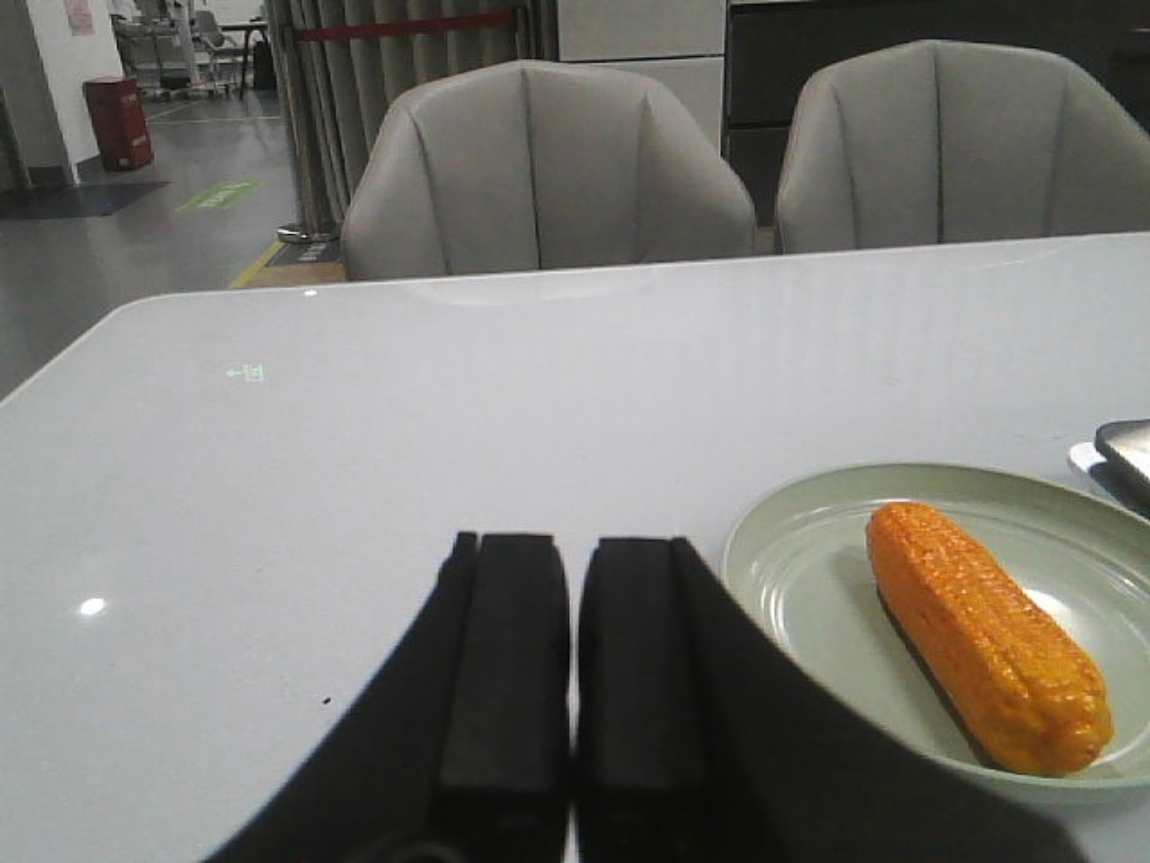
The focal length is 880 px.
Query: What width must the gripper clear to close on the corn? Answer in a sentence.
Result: From the image, the width of the corn is estimated at 1.7 inches.
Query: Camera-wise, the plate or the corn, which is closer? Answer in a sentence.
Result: In this photo, of the plate and the corn, the one closer to the camera is the corn.
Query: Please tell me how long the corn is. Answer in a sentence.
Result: Based on the photo, the length of the corn is estimated at 4.6 inches.
